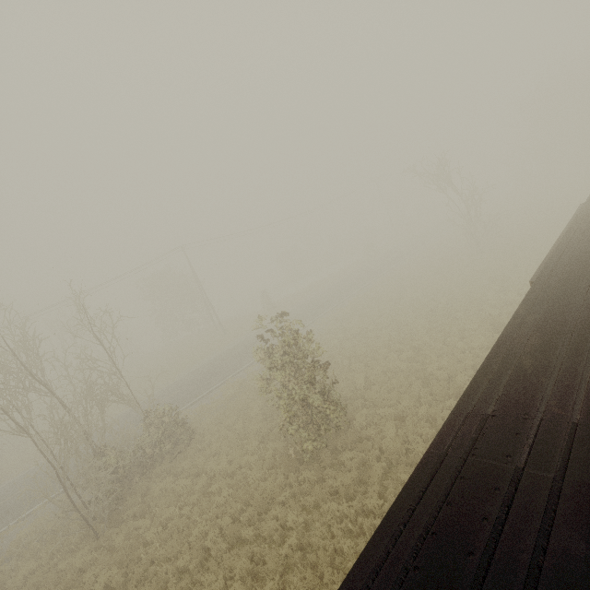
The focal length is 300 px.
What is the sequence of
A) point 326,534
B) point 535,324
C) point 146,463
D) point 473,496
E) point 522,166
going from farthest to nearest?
point 522,166 → point 146,463 → point 326,534 → point 535,324 → point 473,496

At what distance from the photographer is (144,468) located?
15.3 metres

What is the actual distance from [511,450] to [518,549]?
103cm

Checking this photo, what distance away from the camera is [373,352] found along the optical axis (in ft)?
60.2

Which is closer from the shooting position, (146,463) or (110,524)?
(110,524)

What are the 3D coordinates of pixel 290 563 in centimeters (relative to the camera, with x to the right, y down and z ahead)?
(-12, 754, 827)

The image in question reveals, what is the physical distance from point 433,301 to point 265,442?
14.8 m

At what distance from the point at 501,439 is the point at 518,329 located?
271cm

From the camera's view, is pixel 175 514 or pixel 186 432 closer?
pixel 175 514

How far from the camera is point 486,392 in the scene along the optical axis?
4.14 metres

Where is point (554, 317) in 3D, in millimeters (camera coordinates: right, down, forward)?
(4385, 382, 4984)

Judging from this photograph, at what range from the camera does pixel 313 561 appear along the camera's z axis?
833cm

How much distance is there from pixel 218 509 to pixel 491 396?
11.2m

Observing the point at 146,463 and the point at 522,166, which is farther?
the point at 522,166

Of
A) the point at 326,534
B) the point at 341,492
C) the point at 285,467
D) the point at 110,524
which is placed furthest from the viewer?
the point at 110,524

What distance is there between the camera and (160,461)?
1570 centimetres

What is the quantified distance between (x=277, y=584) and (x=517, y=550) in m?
7.95

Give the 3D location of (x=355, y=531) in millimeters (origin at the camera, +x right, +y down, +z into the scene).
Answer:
(1753, 6863, 8562)

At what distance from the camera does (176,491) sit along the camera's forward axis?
42.4 ft

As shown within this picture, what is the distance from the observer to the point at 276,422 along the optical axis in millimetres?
14656

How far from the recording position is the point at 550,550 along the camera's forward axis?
2201mm
